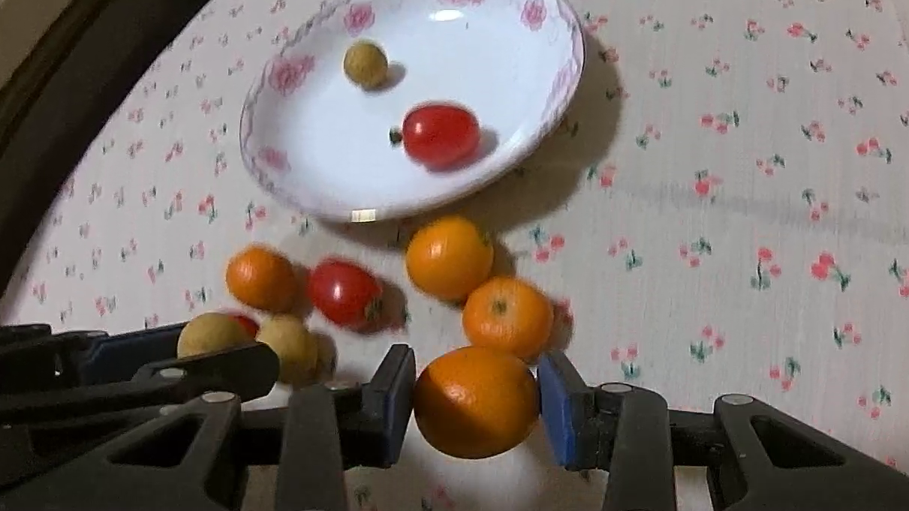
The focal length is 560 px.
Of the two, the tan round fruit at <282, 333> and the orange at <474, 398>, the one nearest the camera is the orange.
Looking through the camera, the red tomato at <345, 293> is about 22.5 cm away.
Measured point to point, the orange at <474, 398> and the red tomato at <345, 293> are 11.2 cm apart.
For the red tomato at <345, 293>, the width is 2.6 cm.
